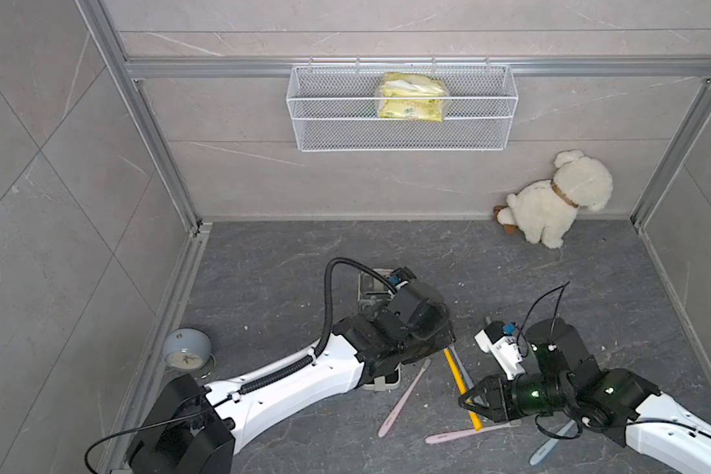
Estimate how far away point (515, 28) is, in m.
0.887
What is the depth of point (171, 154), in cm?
110.8
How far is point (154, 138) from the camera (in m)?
1.048
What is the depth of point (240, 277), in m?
1.116
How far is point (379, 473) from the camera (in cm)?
83.6
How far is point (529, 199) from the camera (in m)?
1.136
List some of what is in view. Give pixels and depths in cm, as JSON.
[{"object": "cream toothbrush holder organizer", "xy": [378, 290], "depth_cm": 108.0}, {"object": "white wire mesh basket", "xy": [480, 111], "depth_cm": 90.7}, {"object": "white plush dog toy", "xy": [544, 211], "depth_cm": 111.5}, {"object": "yellow wipes packet", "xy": [415, 96], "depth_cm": 89.2}]
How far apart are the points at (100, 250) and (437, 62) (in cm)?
75.8
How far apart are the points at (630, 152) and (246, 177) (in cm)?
92.4
